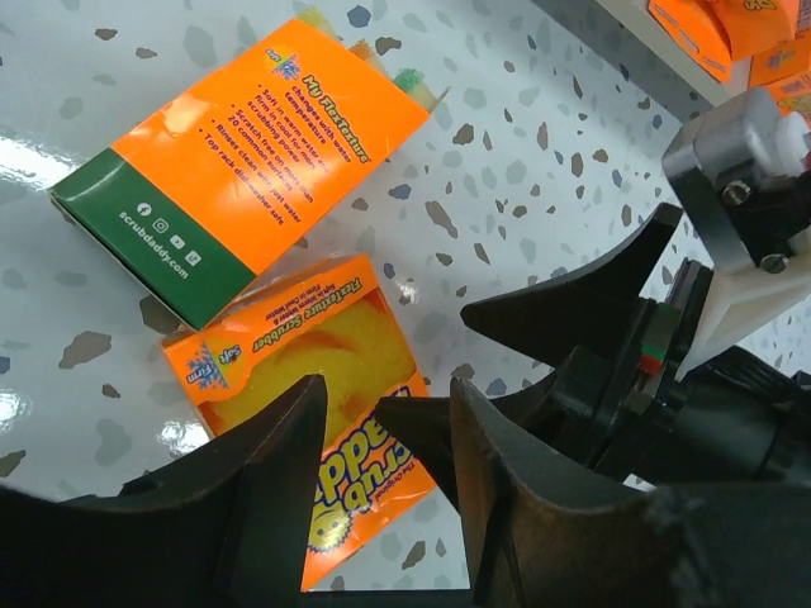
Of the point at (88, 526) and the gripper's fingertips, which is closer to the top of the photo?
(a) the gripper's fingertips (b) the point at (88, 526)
(a) the gripper's fingertips
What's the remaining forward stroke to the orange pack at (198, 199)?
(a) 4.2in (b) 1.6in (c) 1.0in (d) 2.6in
(d) 2.6in
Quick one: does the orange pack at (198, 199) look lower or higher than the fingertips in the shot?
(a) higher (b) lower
(a) higher
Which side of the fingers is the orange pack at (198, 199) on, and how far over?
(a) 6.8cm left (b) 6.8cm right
(a) 6.8cm left
